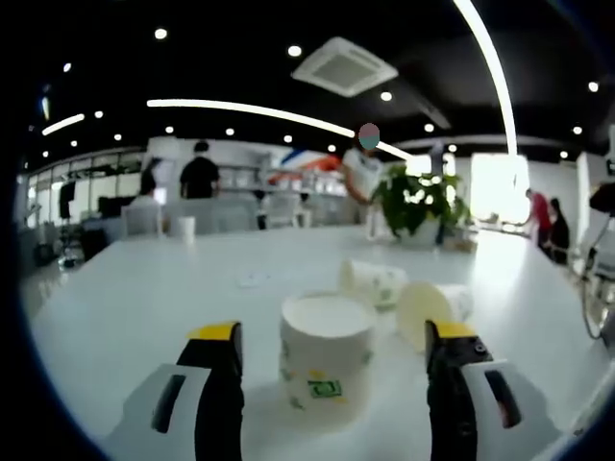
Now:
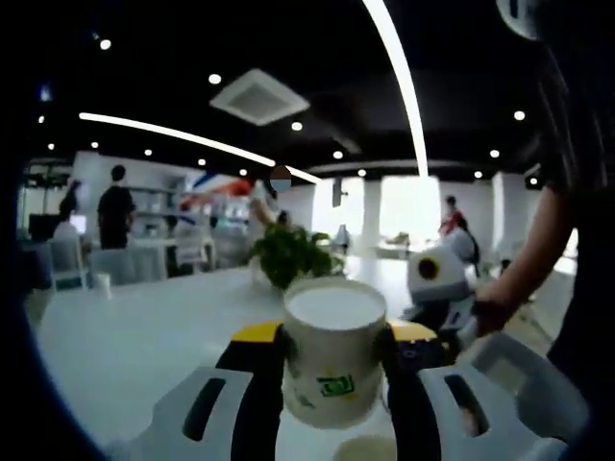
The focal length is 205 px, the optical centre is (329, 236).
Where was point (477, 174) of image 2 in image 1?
[562, 154]
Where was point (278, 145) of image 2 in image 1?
[366, 118]
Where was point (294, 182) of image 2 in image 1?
[385, 158]
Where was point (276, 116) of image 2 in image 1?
[364, 86]
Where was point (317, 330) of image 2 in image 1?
moved
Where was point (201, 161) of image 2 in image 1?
[287, 138]
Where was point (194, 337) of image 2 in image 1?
[312, 274]
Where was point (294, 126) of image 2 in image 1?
[383, 96]
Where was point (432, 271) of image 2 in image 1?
moved
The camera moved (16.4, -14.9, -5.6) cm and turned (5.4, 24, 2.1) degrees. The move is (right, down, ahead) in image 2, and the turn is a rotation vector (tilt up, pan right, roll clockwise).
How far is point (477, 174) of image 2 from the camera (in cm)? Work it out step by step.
Same point in image 1: (562, 154)
Lens distortion: too large to triangulate
Depth by eye ≈ 410.3 cm
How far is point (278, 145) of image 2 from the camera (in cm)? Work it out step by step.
Same point in image 1: (366, 118)
Lens distortion: too large to triangulate
Depth by eye ≈ 425.8 cm
